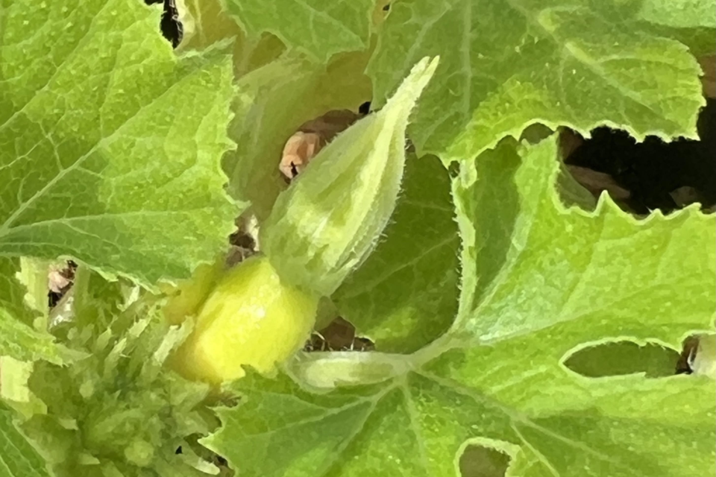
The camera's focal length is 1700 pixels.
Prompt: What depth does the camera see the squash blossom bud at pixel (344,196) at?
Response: 0.327 m

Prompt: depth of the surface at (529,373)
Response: 0.339 m

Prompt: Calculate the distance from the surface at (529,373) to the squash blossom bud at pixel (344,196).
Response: 0.052 m

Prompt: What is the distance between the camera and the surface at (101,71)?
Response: 0.324 m

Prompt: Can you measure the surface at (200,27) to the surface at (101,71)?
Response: 0.044 m

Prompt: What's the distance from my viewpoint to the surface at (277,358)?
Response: 0.340 m

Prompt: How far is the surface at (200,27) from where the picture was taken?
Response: 0.363 m

